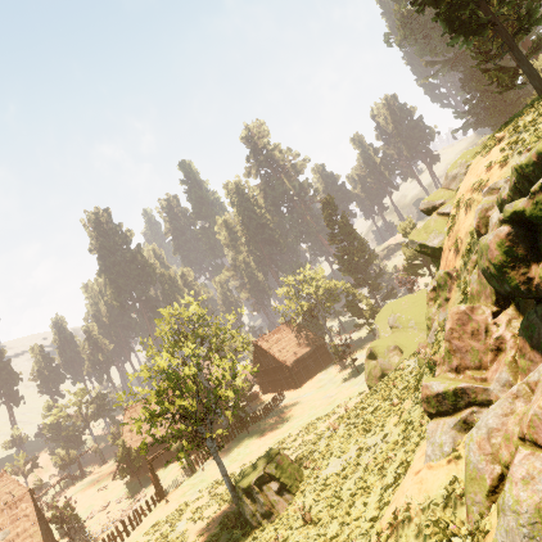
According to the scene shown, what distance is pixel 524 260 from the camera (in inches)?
368

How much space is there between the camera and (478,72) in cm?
6326

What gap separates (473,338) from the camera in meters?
13.0

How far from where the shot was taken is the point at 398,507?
1229cm

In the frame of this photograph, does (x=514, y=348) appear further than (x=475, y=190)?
No

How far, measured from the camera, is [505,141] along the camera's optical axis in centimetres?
1682

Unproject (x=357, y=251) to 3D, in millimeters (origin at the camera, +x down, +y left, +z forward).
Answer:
(-3523, -14037, 68992)

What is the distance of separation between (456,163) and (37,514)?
49.1 metres

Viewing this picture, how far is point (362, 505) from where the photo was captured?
16147 millimetres

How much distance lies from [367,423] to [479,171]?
13217mm

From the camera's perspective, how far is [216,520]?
1068 inches

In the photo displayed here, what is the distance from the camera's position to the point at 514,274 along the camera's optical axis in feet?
31.3

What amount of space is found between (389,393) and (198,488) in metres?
21.5

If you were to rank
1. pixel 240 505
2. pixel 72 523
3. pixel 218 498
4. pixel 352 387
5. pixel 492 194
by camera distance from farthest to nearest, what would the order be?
1. pixel 72 523
2. pixel 352 387
3. pixel 218 498
4. pixel 240 505
5. pixel 492 194

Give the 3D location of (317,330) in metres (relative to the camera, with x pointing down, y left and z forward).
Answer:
(9.78, -7.57, 70.67)

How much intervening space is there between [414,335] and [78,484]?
60373 millimetres

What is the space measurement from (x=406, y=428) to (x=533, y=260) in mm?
10637

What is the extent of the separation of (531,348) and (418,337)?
19.5m

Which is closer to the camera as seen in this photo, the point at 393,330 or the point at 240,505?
the point at 240,505

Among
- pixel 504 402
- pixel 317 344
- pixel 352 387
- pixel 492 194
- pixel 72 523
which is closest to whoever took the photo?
pixel 504 402

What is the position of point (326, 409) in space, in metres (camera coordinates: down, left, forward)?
(12.43, -4.91, 38.91)

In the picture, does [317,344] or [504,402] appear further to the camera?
[317,344]

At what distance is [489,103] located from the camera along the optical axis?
209ft
